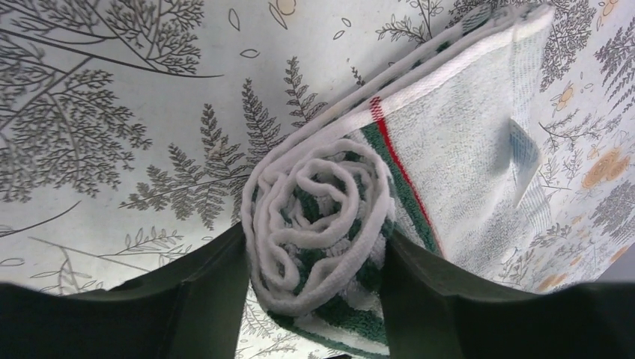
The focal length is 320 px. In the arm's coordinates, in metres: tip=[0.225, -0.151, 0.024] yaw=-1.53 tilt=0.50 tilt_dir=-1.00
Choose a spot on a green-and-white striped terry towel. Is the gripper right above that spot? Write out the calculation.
Green-and-white striped terry towel: pixel (322, 225)
Spot straight below the gripper: (313, 224)
Error right in the image ≈ -0.008 m (measured parallel to the ground, though from here the point appears right of the landing spot)
Error up in the image ≈ 0.025 m
Image right, in the arm's axes = (cos(yaw), sin(yaw)) = (cos(-1.53), sin(-1.53)) = (0.041, -0.999)
Image up, in the arm's axes = (-sin(yaw), cos(yaw)) = (0.999, 0.041)
Move = error right · image right + error up · image up = -0.008 · (0.041, -0.999) + 0.025 · (0.999, 0.041) = (0.025, 0.009) m
Goal = tip + move = (0.225, -0.151) + (0.025, 0.009) = (0.250, -0.142) m
Length of the move = √(0.025² + 0.009²) = 0.027 m
Lined up (within 0.02 m)? 0.027 ≥ 0.02, so no
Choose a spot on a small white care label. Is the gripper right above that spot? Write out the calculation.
Small white care label: pixel (524, 149)
Spot straight below the gripper: (313, 224)
Error right in the image ≈ 0.148 m
Error up in the image ≈ 0.003 m
Image right, in the arm's axes = (cos(yaw), sin(yaw)) = (cos(-1.53), sin(-1.53)) = (0.041, -0.999)
Image up, in the arm's axes = (-sin(yaw), cos(yaw)) = (0.999, 0.041)
Move = error right · image right + error up · image up = 0.148 · (0.041, -0.999) + 0.003 · (0.999, 0.041) = (0.009, -0.148) m
Goal = tip + move = (0.225, -0.151) + (0.009, -0.148) = (0.234, -0.299) m
Length of the move = √(0.009² + (-0.148)²) = 0.148 m
Lined up (within 0.02 m)? 0.148 ≥ 0.02, so no
